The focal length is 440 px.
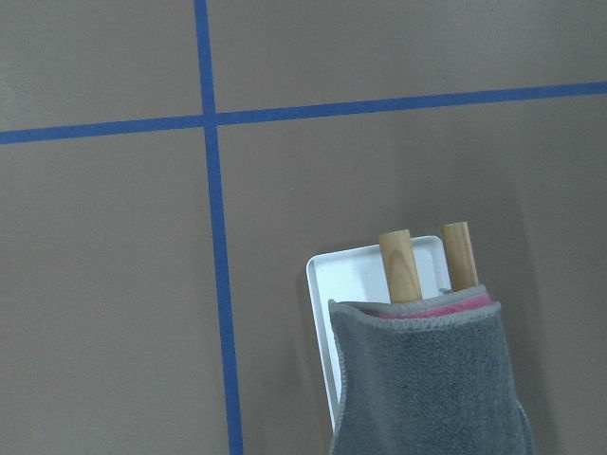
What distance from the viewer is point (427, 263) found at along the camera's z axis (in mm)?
338

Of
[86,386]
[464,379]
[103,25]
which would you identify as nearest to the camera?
[464,379]

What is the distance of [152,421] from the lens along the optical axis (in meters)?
0.32

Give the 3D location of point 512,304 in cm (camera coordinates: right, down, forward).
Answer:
(16.1, 5.8, 34.1)

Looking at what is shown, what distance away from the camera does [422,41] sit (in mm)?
362

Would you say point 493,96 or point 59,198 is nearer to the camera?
point 59,198

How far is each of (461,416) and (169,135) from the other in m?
0.28

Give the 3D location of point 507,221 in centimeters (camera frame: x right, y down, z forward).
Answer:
(16.1, -0.7, 34.8)

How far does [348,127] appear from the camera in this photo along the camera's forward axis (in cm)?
35.1

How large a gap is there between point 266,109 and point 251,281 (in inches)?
5.32

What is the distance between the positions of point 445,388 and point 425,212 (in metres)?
0.17

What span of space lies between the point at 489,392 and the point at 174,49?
324 mm

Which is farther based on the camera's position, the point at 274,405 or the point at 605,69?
the point at 605,69

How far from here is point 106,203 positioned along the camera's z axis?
0.33m

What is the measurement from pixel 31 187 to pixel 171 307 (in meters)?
0.14

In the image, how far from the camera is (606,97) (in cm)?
36.5

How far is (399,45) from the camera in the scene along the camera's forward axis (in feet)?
1.18

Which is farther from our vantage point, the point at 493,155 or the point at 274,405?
the point at 493,155

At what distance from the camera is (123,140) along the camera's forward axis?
1.116 feet

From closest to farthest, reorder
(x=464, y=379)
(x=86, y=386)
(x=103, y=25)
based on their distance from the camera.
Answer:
(x=464, y=379) → (x=86, y=386) → (x=103, y=25)

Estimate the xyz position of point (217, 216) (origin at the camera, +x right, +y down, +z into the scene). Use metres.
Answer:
(-0.066, -0.010, 0.337)

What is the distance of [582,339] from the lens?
34.1 centimetres

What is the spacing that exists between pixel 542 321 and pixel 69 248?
0.36 metres
